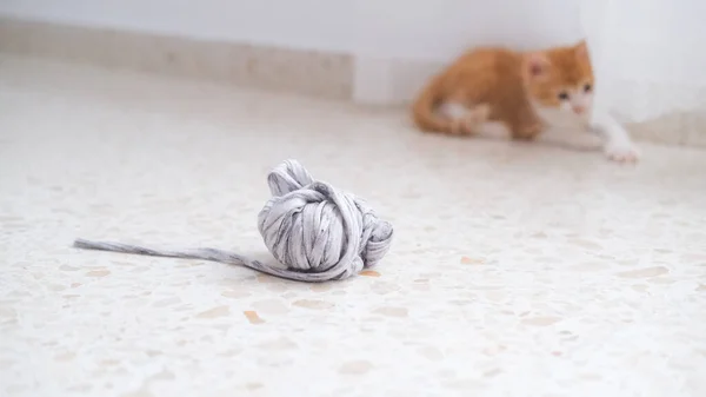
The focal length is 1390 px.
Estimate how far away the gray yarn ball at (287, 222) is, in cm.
86.6
